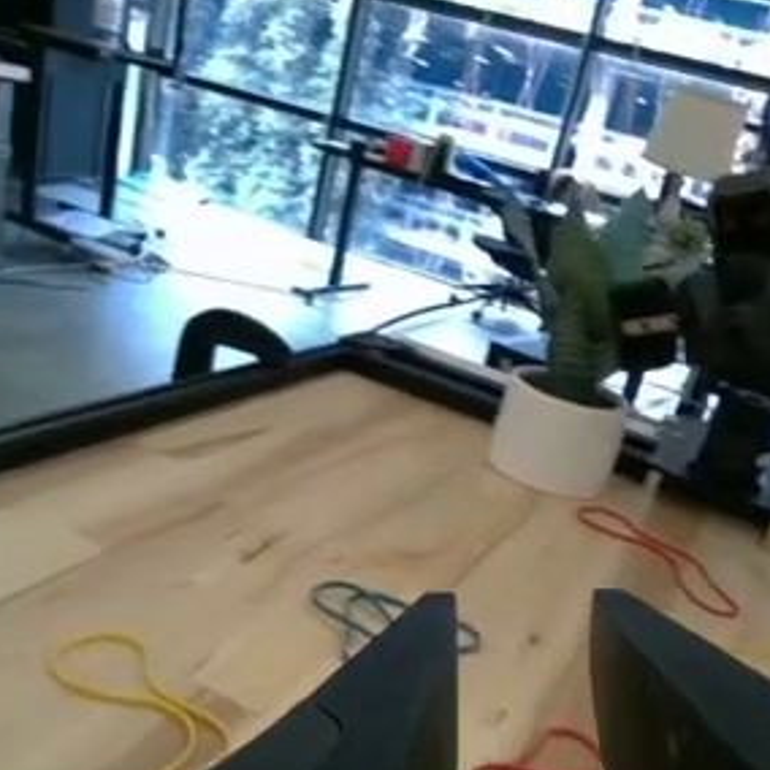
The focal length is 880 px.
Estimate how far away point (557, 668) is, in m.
0.45
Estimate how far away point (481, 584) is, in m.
0.52
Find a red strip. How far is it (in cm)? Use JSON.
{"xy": [600, 519], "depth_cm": 66.0}
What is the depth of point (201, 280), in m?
4.18
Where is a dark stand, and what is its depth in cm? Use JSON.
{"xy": [342, 147], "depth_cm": 400.4}
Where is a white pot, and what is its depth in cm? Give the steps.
Location: (559, 437)
Edge pixels: (496, 415), (617, 455)
Size in pixels = sqrt((617 - 496)^2 + (455 - 415)^2) = 127 px
Actual size: about 9.9 cm
Depth = focal length * actual size / size in pixels = 880 * 9.9 / 127 = 68.6 cm
